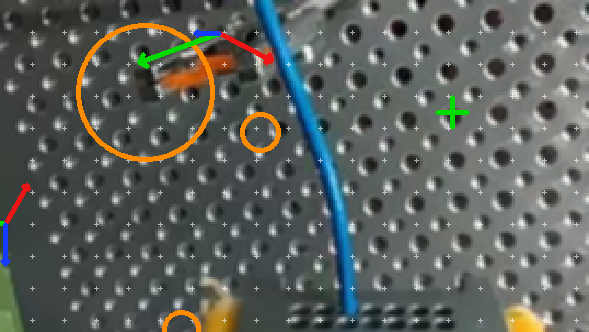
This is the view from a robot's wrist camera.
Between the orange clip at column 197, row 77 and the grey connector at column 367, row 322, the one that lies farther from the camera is the orange clip.
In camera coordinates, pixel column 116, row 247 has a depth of 16.5 inches.
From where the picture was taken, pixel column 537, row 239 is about 13.8 inches away.
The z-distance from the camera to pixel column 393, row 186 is 14.4 inches.
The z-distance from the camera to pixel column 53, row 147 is 16.0 inches.
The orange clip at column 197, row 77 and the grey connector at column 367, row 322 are 3.7 inches apart.
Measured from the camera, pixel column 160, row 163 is 15.4 inches away.
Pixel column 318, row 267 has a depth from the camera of 15.3 inches.
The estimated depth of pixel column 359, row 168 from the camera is 14.3 inches.
